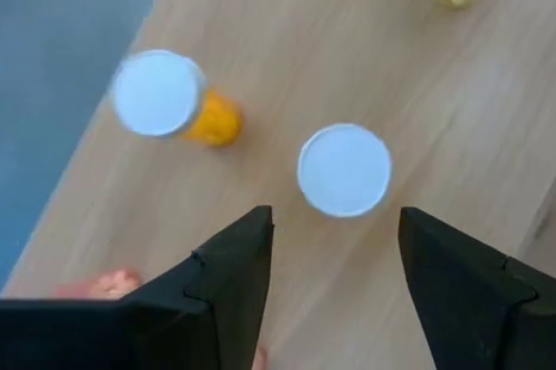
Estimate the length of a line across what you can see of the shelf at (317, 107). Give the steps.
Actual size ≈ 19.2 cm
Endpoints: (145, 23), (536, 214)
Apparent size = sqrt((536 - 145)^2 + (214 - 23)^2) = 435 px
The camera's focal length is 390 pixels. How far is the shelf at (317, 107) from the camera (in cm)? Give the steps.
Distance from the camera = focal length * actual size / apparent size = 390 * 19.2 / 435 = 17.2 cm
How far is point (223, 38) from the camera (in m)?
0.17
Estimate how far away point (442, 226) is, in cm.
9.2
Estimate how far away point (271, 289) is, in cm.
16.8
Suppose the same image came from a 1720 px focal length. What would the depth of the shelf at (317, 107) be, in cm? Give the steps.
Distance from the camera = focal length * actual size / apparent size = 1720 * 19.2 / 435 = 75.9 cm
